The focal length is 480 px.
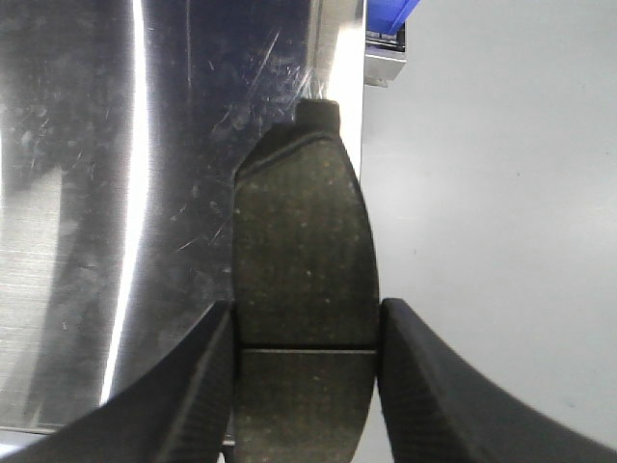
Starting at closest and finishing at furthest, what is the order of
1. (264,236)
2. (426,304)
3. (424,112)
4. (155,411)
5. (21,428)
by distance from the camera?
1. (155,411)
2. (264,236)
3. (21,428)
4. (426,304)
5. (424,112)

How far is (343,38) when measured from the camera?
1.003 feet

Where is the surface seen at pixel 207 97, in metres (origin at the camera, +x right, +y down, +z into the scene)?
(-0.061, -0.072, 0.292)

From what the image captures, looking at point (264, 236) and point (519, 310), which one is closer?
point (264, 236)

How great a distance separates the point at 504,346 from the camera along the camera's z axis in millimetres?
1031

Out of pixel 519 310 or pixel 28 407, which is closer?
pixel 28 407

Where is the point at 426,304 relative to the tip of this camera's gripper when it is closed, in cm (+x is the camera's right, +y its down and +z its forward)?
(25.5, 16.1, 90.9)

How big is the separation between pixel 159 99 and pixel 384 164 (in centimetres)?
84.7

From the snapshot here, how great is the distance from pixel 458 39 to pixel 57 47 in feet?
3.564

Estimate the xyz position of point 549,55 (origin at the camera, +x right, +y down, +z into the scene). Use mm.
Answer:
(600, -400, 1199)

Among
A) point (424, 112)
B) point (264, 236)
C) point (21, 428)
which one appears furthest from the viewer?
point (424, 112)

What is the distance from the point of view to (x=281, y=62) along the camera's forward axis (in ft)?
0.983

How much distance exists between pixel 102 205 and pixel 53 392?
4.00 inches

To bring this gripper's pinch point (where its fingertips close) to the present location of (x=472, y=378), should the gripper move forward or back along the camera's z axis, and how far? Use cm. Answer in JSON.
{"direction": "back", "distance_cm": 3.7}

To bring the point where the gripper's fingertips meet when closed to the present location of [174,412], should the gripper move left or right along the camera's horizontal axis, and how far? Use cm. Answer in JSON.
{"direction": "left", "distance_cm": 2.0}

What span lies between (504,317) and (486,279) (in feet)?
0.297

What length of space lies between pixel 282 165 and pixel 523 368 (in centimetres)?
108.5

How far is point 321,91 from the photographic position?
0.296 m

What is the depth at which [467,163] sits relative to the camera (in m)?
1.111

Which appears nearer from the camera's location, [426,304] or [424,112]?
[426,304]

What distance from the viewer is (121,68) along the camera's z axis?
292mm

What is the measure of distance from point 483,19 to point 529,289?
676 mm

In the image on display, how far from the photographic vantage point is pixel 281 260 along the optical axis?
4.24 inches

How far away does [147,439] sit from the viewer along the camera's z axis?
2.47 inches

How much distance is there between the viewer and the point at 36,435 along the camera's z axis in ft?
0.810

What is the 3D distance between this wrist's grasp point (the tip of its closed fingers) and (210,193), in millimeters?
174

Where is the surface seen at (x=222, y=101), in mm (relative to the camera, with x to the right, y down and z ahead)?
(-52, -70, 292)
